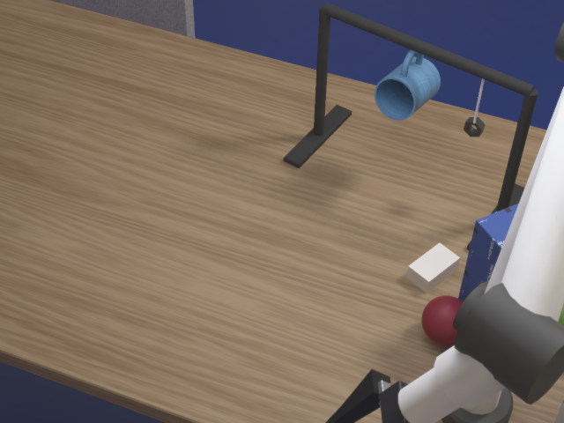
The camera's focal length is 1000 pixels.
the mug @ (416, 80) aperture needed: 0.2 feet
the mug @ (416, 80) length estimate: 0.3 feet
distance from camera to the block @ (433, 268): 4.6 feet
